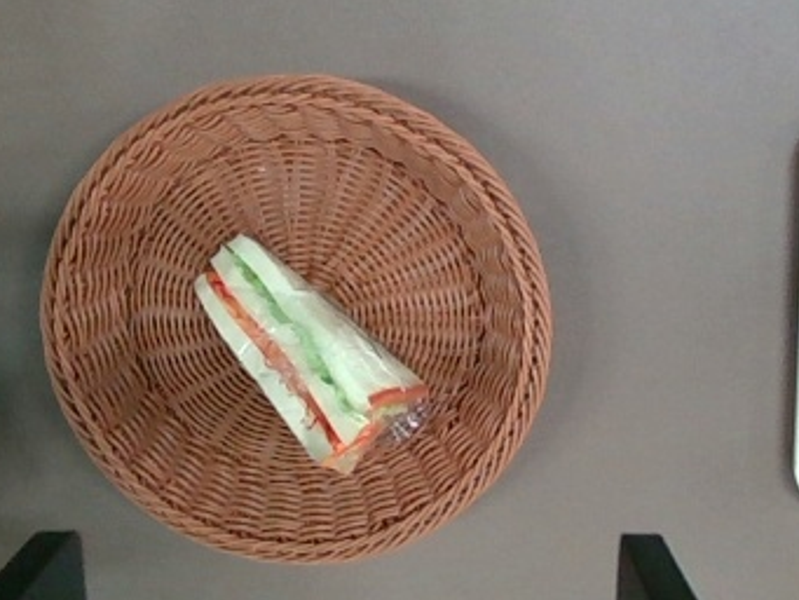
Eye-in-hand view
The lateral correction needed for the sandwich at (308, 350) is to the left.
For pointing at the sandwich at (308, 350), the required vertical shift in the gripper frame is down.
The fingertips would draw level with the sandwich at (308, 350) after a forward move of 315 millimetres.
